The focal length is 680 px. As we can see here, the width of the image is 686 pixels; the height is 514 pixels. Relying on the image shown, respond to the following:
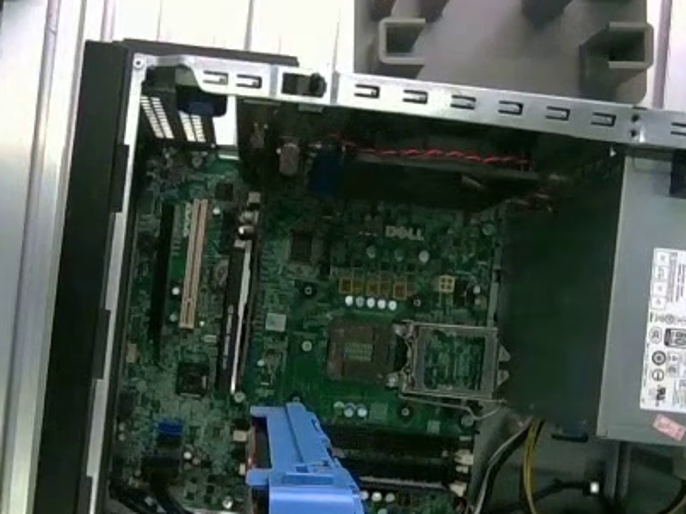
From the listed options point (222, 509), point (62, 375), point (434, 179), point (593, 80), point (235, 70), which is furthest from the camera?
point (593, 80)

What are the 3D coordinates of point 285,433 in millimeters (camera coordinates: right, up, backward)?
(-19, -58, -218)

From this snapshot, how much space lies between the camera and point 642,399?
337 mm

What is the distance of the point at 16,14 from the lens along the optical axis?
46.9 centimetres

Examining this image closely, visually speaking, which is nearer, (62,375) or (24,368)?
(62,375)

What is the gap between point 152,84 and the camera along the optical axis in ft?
1.057

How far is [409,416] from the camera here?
464 millimetres

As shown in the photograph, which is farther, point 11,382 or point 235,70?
point 11,382

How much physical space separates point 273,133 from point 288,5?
141 mm

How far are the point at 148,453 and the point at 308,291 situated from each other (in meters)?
0.154

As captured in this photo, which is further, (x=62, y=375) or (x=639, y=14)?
(x=639, y=14)

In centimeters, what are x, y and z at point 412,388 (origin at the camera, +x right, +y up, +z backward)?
(4.7, -9.0, -46.2)

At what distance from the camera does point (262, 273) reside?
45.9cm

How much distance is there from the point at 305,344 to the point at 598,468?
0.228 metres

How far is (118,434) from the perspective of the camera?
1.408ft

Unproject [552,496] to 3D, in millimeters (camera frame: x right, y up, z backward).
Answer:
(147, -169, -482)

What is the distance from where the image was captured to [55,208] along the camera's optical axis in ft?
1.512

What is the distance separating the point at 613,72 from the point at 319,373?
0.280 m

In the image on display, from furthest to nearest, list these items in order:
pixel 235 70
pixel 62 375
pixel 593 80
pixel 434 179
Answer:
pixel 593 80 → pixel 434 179 → pixel 235 70 → pixel 62 375

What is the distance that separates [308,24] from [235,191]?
0.439 ft

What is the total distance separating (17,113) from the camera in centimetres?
46.4

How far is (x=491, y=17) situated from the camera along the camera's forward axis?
1.661 feet

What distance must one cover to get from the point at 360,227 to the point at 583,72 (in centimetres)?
19.3
